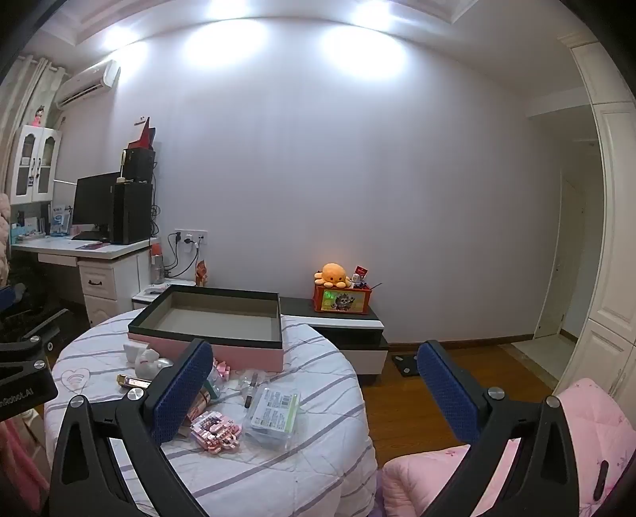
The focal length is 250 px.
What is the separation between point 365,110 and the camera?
1337 millimetres

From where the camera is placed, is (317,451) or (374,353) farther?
(374,353)

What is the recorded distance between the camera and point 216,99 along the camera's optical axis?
4.030ft

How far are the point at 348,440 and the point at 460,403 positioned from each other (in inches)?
9.80

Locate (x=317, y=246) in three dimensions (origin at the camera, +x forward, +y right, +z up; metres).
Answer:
(1.535, 0.029, 0.163)

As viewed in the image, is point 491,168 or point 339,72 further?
point 491,168

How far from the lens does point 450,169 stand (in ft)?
4.843

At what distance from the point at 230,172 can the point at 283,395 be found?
1415 mm

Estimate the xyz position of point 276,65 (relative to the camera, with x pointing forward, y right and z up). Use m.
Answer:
(1.201, -0.244, 1.395)

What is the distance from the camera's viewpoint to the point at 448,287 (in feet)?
5.562

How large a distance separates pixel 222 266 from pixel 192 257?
0.221 meters

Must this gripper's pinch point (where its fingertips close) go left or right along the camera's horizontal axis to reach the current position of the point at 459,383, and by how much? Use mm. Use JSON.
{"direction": "right", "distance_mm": 53}

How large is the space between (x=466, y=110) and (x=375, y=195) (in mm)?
1177

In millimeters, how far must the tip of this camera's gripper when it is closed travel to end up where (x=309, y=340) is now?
376

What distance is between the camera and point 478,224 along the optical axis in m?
1.596

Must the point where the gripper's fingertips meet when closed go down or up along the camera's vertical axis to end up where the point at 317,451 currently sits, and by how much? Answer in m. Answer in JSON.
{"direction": "down", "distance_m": 0.171}

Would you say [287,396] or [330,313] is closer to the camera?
[287,396]

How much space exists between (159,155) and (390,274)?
5.876 ft

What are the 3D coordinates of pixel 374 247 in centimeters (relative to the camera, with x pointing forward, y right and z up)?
(156.9, 40.0, 16.6)

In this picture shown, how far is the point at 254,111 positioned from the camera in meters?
1.283

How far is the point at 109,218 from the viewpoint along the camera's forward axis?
104.2cm

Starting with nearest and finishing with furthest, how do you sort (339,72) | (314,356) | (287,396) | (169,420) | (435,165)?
(169,420) < (287,396) < (314,356) < (339,72) < (435,165)

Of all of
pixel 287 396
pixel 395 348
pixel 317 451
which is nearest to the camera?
pixel 317 451

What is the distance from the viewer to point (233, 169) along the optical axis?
1366 millimetres

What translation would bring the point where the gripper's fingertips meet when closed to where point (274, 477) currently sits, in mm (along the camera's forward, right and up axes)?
(58, -41, -176)

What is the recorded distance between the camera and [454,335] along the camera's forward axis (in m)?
1.817

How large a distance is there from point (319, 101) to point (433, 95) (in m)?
0.898
